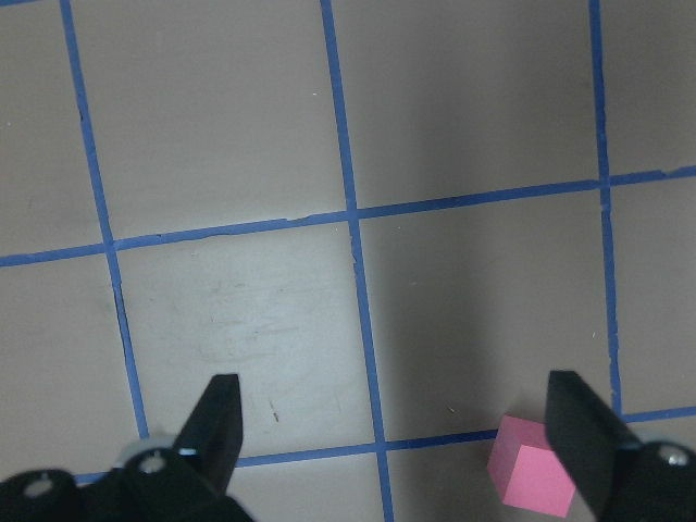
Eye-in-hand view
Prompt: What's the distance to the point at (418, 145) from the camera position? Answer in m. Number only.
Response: 0.478

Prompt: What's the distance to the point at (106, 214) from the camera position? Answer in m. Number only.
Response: 0.491

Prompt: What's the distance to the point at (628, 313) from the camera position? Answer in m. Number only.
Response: 0.497

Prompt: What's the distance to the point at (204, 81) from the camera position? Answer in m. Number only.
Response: 0.473

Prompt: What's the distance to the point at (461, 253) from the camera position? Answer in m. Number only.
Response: 0.492

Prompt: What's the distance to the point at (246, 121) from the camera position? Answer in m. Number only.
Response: 0.477

